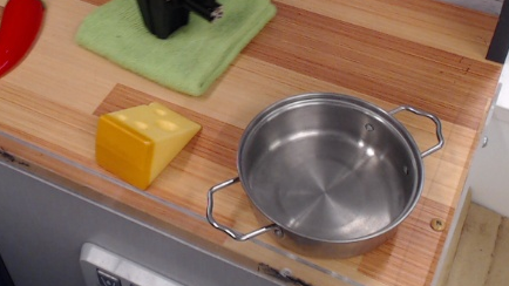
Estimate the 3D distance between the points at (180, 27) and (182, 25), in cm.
0.3
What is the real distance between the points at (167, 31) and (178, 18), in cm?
1.6
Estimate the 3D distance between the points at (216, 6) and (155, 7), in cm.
4.7
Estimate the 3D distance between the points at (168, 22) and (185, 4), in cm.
2.2
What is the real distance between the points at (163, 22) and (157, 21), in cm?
0.7
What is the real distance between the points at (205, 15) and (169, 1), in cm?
2.7
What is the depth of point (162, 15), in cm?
48.1
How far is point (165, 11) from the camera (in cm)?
47.4
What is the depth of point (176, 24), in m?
0.50
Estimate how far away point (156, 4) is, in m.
0.48
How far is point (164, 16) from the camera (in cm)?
48.0
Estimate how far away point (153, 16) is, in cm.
50.6
